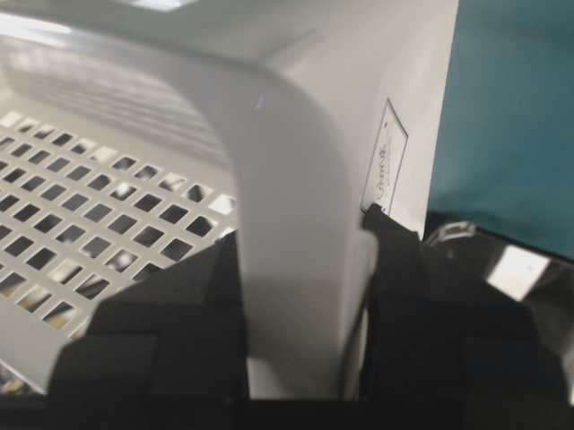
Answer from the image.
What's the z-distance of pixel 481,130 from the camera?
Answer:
Roughly 58.1 centimeters.
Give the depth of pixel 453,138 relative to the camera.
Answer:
Roughly 61.0 centimeters.
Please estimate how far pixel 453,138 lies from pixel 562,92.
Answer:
Roughly 12.7 centimeters.
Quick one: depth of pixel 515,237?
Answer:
Roughly 62.1 centimeters.
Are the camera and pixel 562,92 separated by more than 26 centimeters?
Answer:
Yes.
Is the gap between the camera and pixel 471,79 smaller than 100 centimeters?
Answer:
Yes.
